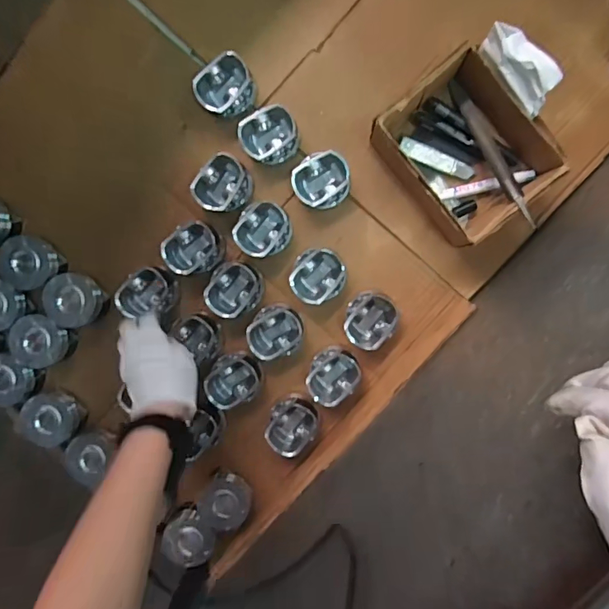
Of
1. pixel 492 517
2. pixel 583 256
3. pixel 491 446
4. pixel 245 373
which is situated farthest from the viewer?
pixel 245 373

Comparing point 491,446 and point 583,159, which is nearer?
point 491,446

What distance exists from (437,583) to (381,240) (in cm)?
44.7

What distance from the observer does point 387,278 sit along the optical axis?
67.0cm

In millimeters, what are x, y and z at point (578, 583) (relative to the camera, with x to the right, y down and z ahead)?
(140, 142, 236)

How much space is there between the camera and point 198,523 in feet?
2.277

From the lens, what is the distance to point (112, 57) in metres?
0.672

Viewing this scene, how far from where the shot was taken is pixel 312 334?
69.3 centimetres

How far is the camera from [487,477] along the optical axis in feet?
1.161

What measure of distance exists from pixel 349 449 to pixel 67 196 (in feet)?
1.898

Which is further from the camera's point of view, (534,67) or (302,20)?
(302,20)

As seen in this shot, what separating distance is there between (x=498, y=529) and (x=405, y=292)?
0.403m

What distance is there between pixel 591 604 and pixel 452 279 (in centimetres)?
47.5

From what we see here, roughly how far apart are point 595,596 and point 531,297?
1.094 feet

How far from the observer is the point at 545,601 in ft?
0.807

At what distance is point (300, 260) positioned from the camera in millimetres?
638

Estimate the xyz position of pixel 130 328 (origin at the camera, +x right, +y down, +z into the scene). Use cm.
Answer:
(-20.8, 2.9, 56.6)

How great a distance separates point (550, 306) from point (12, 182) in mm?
749

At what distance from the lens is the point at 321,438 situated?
0.694 metres

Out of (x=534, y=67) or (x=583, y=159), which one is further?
(x=583, y=159)

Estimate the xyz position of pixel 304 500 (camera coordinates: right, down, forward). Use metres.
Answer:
(0.001, 0.267, 0.640)

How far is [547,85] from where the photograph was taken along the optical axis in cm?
50.0

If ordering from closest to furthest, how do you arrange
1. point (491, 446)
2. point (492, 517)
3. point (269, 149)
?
point (492, 517)
point (491, 446)
point (269, 149)
